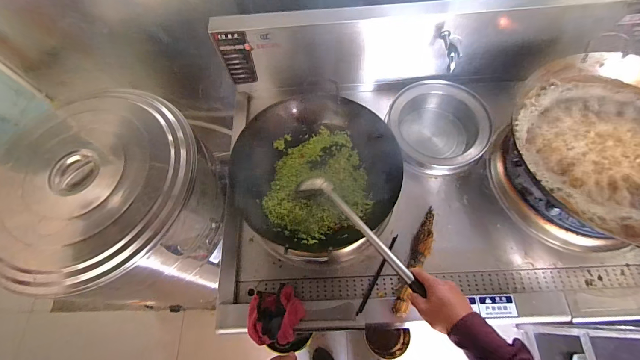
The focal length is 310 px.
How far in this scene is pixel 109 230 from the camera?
0.767 metres

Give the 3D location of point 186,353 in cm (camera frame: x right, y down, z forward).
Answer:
(-61.8, 80.4, 142.6)

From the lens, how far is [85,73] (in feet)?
4.176

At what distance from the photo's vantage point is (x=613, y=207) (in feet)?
2.330

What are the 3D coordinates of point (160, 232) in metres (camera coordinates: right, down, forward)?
(-0.413, 0.136, 0.797)

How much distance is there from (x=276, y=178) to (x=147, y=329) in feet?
4.153

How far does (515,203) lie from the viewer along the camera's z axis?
863 millimetres

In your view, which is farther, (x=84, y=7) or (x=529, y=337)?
(x=529, y=337)

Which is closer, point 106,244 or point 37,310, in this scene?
point 106,244

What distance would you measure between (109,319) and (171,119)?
126.4 cm

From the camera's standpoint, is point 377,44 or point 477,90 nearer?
point 477,90

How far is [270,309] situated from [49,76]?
52.79 inches

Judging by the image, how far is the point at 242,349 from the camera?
4.892 feet

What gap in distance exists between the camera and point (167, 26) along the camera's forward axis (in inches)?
40.58

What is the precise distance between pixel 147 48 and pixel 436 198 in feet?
3.730

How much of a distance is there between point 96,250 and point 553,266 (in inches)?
45.95

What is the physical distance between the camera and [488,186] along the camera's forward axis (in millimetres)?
915

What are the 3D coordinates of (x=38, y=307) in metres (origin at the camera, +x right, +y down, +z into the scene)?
(-1.432, 0.647, 1.564)

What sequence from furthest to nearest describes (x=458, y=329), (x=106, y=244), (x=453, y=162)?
(x=453, y=162)
(x=106, y=244)
(x=458, y=329)

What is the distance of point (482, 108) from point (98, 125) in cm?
134.3

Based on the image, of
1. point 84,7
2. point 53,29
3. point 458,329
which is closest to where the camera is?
point 458,329

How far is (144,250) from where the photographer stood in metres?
0.786

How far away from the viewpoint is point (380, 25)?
4.035ft
